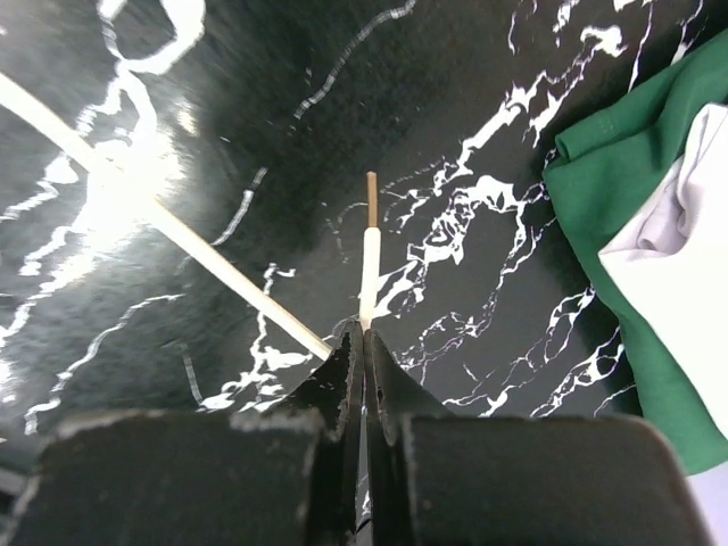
Measured in 3D, the distance from the spot at (230, 67) to the spot at (651, 165) is 168 mm.
The spot at (259, 146) and the spot at (237, 236) sit about 36 mm from each other.
In camera coordinates, the spot at (595, 357) has a depth of 266 mm.
Measured from the camera, the closer of the spot at (634, 399) and the spot at (530, 266) is the spot at (530, 266).
